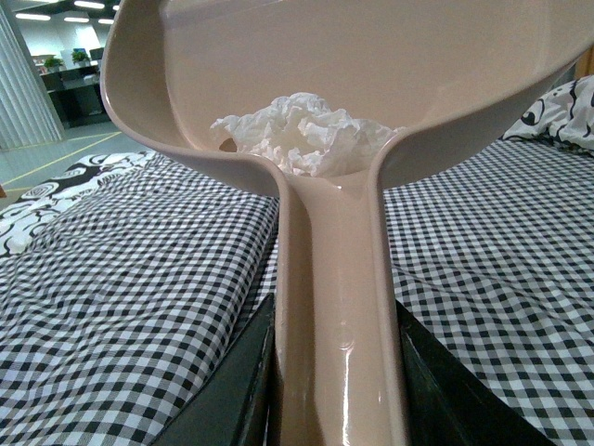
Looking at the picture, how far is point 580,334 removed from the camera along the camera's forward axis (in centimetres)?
43.0

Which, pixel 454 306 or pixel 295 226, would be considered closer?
pixel 295 226

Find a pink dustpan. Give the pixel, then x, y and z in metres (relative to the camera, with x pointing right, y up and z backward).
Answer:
(371, 73), at (0.038, 0.078, -0.188)

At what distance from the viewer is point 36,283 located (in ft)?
1.879

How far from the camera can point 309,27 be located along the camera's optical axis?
20.5 centimetres

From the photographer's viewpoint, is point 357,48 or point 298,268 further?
point 357,48

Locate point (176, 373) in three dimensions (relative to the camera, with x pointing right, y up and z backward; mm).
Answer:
(-129, -155, -396)

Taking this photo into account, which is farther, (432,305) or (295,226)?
(432,305)

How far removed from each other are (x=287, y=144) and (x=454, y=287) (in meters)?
0.464

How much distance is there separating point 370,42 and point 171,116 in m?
0.114

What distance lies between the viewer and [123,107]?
6.82 inches

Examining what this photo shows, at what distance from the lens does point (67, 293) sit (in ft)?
1.750

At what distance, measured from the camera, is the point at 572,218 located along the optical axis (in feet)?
2.131

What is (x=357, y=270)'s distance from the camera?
9.8 centimetres

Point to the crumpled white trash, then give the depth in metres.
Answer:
[303,136], 0.150 metres

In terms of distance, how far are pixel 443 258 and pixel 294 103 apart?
518 mm

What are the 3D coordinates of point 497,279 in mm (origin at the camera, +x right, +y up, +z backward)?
(290, -74, -533)

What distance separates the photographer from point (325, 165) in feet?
0.438

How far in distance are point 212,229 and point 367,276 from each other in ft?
1.998
